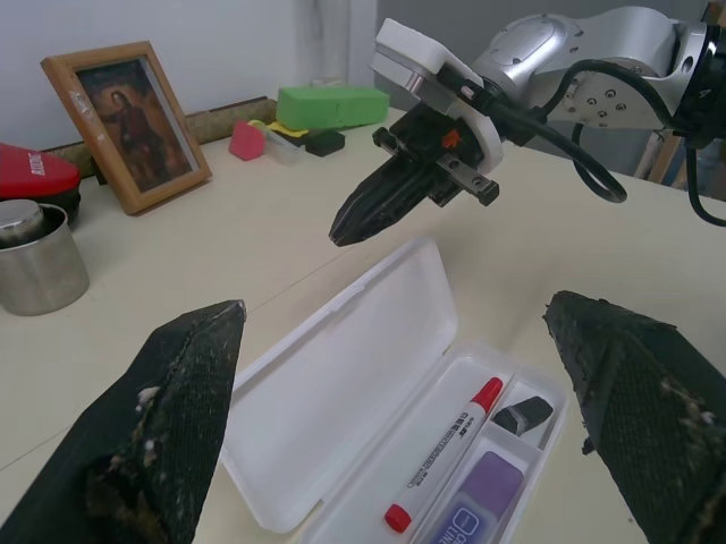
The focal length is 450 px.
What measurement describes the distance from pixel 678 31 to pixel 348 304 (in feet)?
0.795

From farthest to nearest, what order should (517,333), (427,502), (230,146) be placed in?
(230,146), (517,333), (427,502)

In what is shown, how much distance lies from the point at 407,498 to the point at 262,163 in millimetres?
537

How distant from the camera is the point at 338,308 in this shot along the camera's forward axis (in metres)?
0.256

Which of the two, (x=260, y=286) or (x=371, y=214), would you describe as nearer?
(x=371, y=214)

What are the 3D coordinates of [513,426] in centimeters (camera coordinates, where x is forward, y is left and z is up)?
(29.0, -9.7, -9.8)

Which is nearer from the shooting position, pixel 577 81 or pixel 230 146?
pixel 577 81

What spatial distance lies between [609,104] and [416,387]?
21.8 cm

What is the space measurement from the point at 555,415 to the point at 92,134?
53.6 centimetres

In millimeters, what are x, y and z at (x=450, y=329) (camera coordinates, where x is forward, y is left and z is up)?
(346, -68, -42)

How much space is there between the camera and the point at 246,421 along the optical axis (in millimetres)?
219

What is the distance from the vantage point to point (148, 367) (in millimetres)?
69

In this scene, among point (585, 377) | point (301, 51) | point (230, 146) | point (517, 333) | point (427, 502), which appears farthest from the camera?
point (301, 51)

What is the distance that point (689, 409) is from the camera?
0.200 feet

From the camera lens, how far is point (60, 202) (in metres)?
0.468

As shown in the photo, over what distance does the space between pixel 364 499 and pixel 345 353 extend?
0.275 ft

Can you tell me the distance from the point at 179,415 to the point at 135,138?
564 mm

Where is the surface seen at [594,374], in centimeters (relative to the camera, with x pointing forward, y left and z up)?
(8.4, -4.3, -1.9)

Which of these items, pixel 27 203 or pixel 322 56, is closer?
pixel 27 203

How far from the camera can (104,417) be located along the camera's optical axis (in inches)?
2.40

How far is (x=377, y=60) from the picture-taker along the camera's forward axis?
0.737 ft

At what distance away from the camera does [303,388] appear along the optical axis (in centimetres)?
24.4

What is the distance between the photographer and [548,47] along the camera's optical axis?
269 mm
